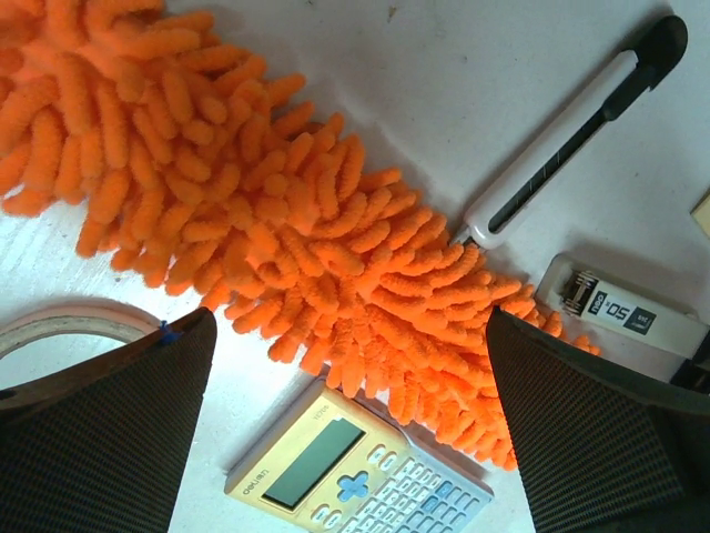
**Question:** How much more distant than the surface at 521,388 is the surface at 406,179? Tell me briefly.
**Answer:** Something like 90 millimetres.

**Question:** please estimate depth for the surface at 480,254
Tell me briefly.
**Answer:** 221 millimetres.

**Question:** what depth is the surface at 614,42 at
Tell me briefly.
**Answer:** 220 millimetres.

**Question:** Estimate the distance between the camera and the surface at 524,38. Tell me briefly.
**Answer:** Roughly 203 millimetres from the viewpoint.

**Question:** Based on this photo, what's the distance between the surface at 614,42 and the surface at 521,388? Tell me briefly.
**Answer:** That's roughly 198 millimetres.

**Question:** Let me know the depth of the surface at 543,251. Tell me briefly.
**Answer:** That's 250 millimetres.

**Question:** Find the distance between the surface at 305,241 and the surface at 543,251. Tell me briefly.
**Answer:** Roughly 150 millimetres.

